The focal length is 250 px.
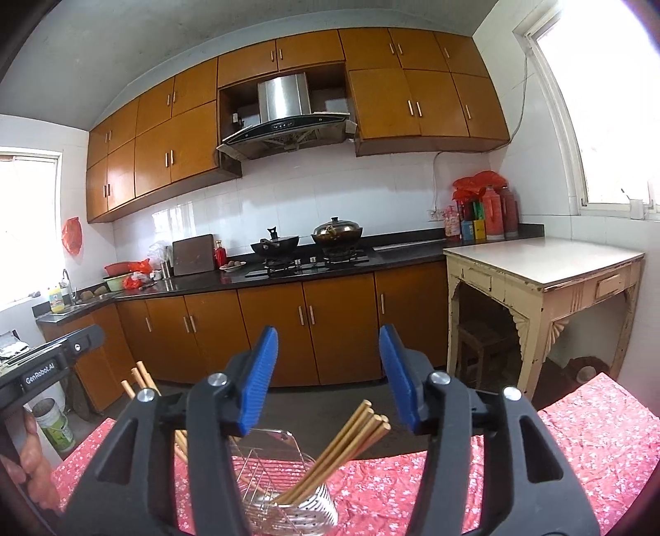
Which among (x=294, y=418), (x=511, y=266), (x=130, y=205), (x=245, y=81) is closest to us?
(x=511, y=266)

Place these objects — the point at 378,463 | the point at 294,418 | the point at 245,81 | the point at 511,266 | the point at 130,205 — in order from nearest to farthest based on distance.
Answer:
the point at 378,463
the point at 511,266
the point at 294,418
the point at 245,81
the point at 130,205

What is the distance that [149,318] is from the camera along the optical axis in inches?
54.89

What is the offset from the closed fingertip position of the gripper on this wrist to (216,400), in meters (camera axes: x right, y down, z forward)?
(-0.037, 0.006, -0.062)

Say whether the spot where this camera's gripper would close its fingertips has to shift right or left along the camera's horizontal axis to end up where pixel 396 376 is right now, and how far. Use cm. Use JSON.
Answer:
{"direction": "right", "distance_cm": 2.5}

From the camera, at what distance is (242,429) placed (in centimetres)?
6.4

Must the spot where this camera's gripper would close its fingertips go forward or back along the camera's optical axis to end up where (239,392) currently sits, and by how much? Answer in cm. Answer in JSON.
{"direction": "back", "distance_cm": 5.4}

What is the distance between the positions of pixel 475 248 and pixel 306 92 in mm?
1403

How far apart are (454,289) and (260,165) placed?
1556 millimetres

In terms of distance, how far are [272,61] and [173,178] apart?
3.446 feet

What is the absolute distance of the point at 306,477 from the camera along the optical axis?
18.5 centimetres

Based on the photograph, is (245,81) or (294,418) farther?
(245,81)

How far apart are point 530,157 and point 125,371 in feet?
10.65

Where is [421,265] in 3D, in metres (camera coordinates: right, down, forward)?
(0.479, -0.020, 1.256)

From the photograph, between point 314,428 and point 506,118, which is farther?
point 506,118

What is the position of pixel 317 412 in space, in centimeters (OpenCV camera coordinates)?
(-6.5, 78.4, 122.9)

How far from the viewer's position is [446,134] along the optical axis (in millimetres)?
1304

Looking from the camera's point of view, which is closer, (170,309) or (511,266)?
(511,266)

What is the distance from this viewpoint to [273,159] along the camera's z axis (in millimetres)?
1737

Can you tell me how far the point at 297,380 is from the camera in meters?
1.42

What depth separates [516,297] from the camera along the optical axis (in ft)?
1.95

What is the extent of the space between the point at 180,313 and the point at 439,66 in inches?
94.17

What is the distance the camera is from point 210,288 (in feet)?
4.39

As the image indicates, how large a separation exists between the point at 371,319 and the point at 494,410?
4.228 ft

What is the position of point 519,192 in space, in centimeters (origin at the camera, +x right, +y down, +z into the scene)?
(134.2, -53.9, 135.8)

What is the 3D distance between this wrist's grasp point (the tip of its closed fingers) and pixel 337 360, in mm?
1343

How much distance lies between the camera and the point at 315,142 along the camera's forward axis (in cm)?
161.4
